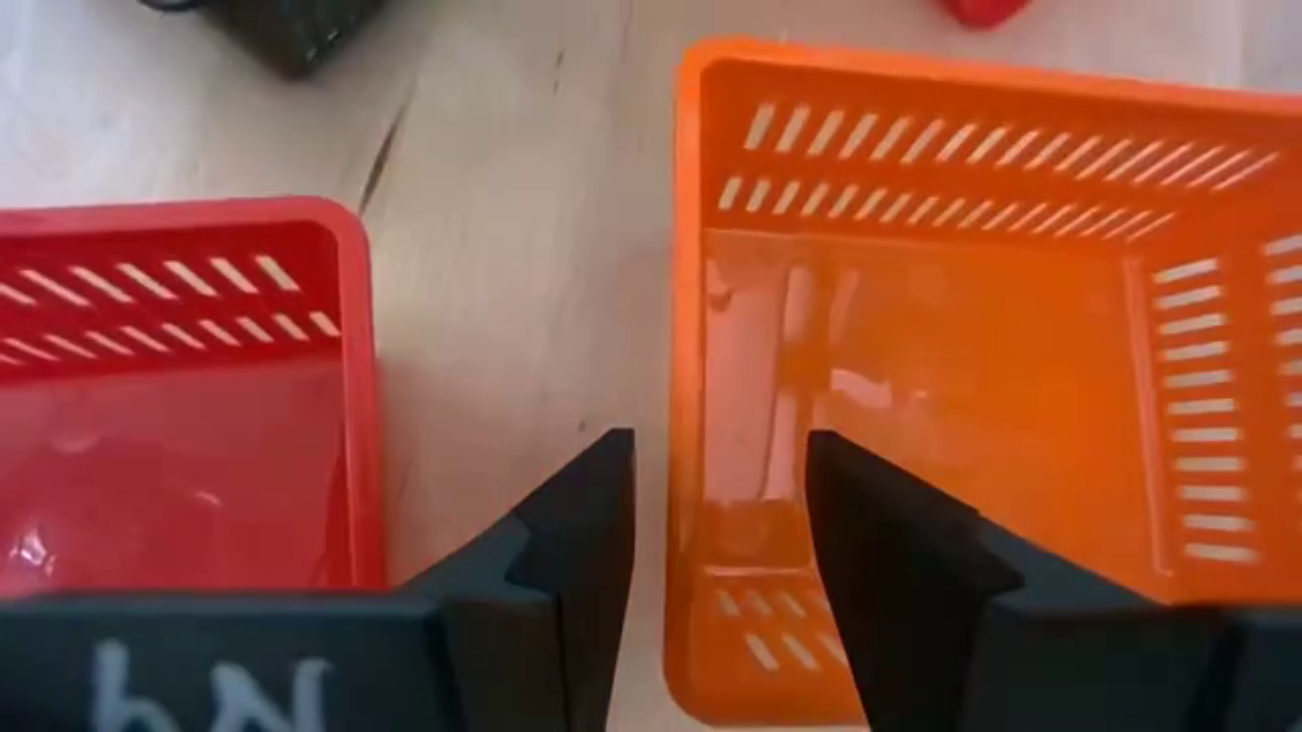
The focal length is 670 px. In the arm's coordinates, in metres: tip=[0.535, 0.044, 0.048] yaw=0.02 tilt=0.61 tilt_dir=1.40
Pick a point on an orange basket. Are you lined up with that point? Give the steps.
Orange basket: at (987, 247)
Going straight down, the gripper lands at: (667, 496)
Offset right in the image ~ 0.084 m
Offset up in the image ~ 0.065 m
Image right, in the arm's axes = (cos(yaw), sin(yaw)) = (cos(0.02), sin(0.02)) = (1.000, 0.020)
Image up, in the arm's axes = (-sin(yaw), cos(yaw)) = (-0.020, 1.000)
Move = offset right * image right + offset up * image up = 0.084 * (1.000, 0.020) + 0.065 * (-0.020, 1.000) = (0.083, 0.067) m
New position = tip + move = (0.535, 0.044) + (0.083, 0.067) = (0.618, 0.111) m
Distance to move = sqrt(0.083**2 + 0.067**2) = 0.107 m
Lined up (within 0.02 m)? 0.107 >= 0.02, so no
